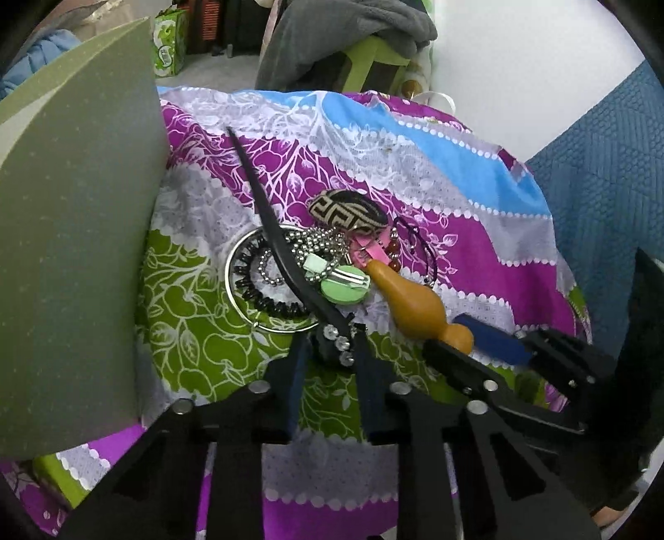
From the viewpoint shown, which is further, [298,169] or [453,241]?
[453,241]

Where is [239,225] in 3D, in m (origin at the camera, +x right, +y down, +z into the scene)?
(-0.051, -0.028, 0.137)

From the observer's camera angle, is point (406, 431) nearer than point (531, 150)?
Yes

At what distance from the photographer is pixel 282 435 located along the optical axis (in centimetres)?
6.4

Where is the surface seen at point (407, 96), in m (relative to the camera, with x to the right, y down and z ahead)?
(0.217, -0.491, 0.560)

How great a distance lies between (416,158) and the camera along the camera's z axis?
0.608 ft

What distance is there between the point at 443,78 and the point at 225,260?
76.2 centimetres

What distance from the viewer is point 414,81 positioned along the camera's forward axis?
0.530 m

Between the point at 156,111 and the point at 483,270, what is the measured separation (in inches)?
9.93

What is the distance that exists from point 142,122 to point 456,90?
27.66 inches

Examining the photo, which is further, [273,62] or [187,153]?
[273,62]

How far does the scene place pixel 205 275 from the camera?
0.110 m

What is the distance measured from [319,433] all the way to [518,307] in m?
0.211

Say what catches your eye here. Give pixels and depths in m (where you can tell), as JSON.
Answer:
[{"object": "long black curved hair clip", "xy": [274, 233], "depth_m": 0.136}, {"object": "patterned bedsheet", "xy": [477, 249], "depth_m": 0.180}, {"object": "silver ring-shaped tray", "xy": [230, 287]}, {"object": "black spiral hair tie", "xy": [266, 305]}]

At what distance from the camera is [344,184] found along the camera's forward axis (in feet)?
0.581

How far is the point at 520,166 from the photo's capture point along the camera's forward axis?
0.219m

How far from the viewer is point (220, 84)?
802 millimetres

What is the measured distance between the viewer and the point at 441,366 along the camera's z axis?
0.129 m
